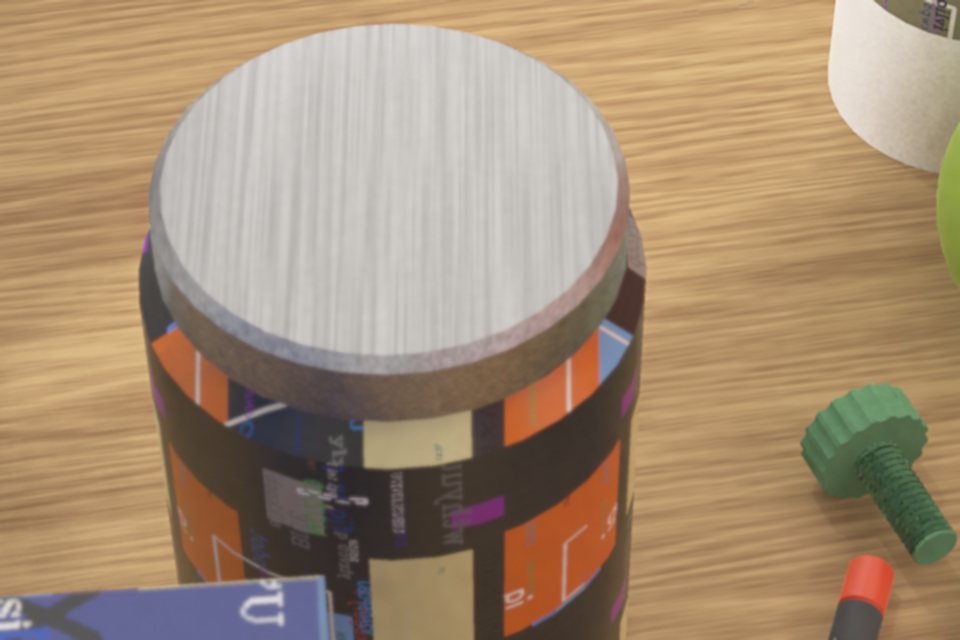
* **nearer item, the bolt seen at x=879, y=464 vs the jar seen at x=400, y=337:** the jar
* **dist the bolt seen at x=879, y=464 to the surface at x=272, y=269:** 178 mm
* **the surface at x=439, y=52 depth (from camera):** 467 mm
* **estimated depth of the surface at x=370, y=158:** 452 mm
* **lens-to-surface at x=405, y=428 distance:** 437 mm
* **camera range to the surface at x=272, y=269:** 437 mm
* **the surface at x=405, y=495 depth (from camera):** 443 mm
* **distance from camera to the surface at x=273, y=254:** 439 mm
